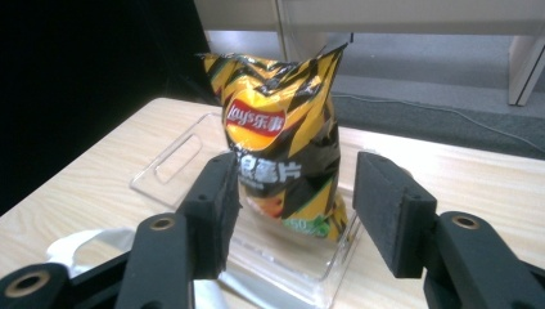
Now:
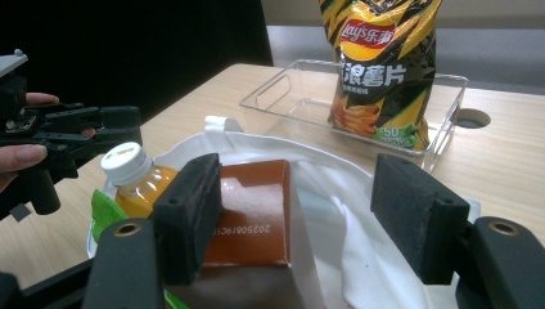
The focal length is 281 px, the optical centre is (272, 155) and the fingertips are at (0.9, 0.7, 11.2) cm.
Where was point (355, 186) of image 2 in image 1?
out of view
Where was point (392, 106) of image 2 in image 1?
[295, 197]
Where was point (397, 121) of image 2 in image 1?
[303, 214]
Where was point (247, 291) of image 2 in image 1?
out of view
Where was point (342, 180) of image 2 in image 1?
out of view
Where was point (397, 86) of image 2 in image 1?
[296, 181]
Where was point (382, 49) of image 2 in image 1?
[274, 138]
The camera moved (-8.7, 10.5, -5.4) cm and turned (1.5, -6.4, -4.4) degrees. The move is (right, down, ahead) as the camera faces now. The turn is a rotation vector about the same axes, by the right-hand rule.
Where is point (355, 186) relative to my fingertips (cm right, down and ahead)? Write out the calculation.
In image 1: out of view, so can't triangulate
Estimated depth ≈ 23.0 cm
Right of the camera = (x - centre x) × depth / focal length = (355 - 272) × 23.0 / 281 = 6.8 cm
Down from the camera = (y - centre y) × depth / focal length = (186 - 155) × 23.0 / 281 = 2.5 cm
From the fingertips = (right, down, depth) - fingertips = (6.8, 2.5, 23.0) - (0.9, 0.7, 11.2) = (5.9, 1.8, 11.8) cm
Between the fingers? no
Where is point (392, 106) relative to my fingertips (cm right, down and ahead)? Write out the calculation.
In image 1: (295, 197)
Lens distortion: small
With the camera's turn undone = (295, 197) rotated by (-1.5, 6.4, 4.4) degrees = (323, 208)
Parallax in y = 208 - 106 = 102 px
Pixels from centre = 208 - 155 = 53 px
Depth = (focal length × move down - pixels from centre × move ahead) / parallax = (281 × 10.5 - 53 × (-5.4)) / 102 = (2950.5 - (-286.2)) / 102 = 3236.7 / 102 = 31.7 cm
Right of the camera = (x - centre x) × depth / focal length = (392 - 272) × 31.7 / 281 = 13.5 cm
Down from the camera = (y - centre y) × depth / focal length = (106 - 155) × 31.7 / 281 = -5.5 cm
From the fingertips = (right, down, depth) - fingertips = (13.5, -5.5, 31.7) - (0.9, 0.7, 11.2) = (12.6, -6.2, 20.5) cm
Between the fingers? no
